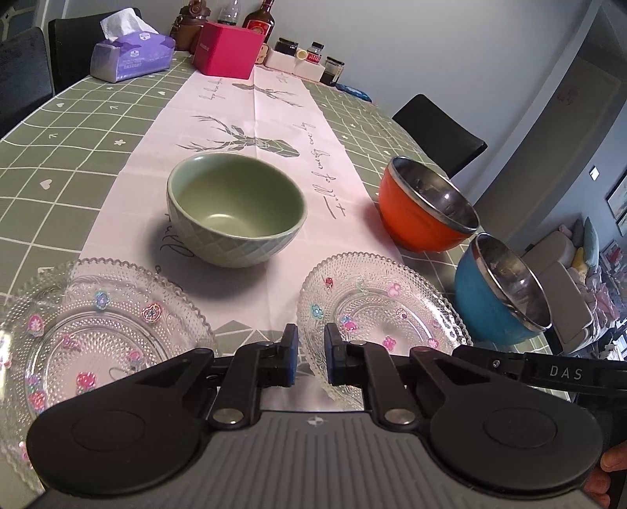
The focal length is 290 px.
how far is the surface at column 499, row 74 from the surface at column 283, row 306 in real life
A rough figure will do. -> ~56 in
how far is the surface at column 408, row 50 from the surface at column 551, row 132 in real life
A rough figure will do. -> ~75 in
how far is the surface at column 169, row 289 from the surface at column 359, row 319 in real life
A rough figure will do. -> ~5 in
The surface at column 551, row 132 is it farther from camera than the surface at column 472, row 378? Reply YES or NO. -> YES
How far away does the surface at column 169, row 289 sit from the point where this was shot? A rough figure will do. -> It's 7 in away.
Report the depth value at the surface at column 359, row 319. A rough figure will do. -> Looks like 8 in.
